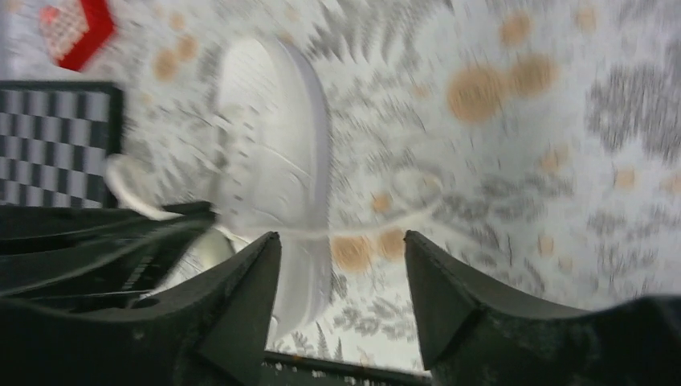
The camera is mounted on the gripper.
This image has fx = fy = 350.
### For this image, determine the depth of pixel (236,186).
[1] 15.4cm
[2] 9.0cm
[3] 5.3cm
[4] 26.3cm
[4]

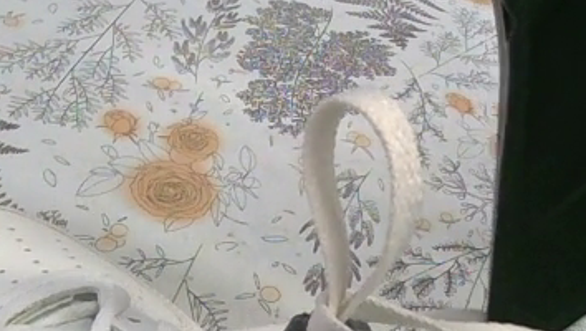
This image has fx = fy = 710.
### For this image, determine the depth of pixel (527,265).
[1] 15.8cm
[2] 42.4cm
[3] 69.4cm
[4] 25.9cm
[1]

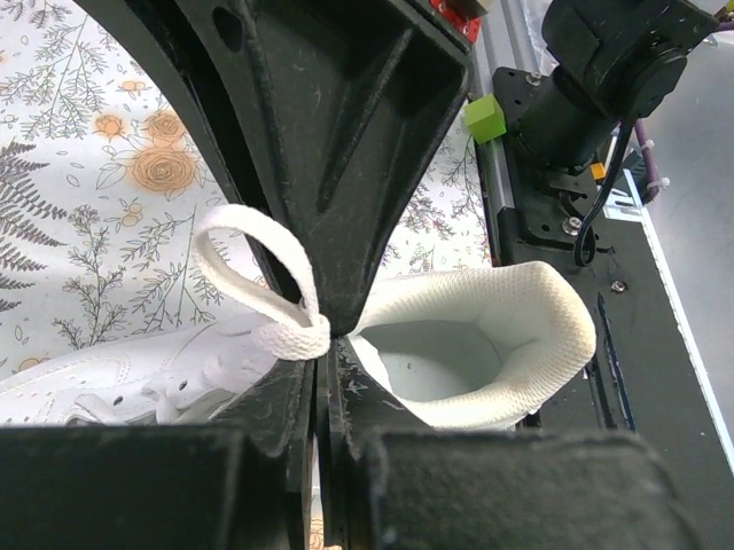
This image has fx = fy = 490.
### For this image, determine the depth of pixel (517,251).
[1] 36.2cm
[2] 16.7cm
[1]

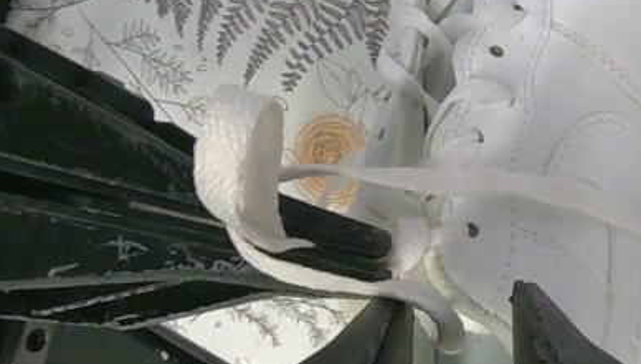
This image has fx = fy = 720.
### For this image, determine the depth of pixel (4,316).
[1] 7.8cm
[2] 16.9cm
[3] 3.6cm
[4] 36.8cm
[2]

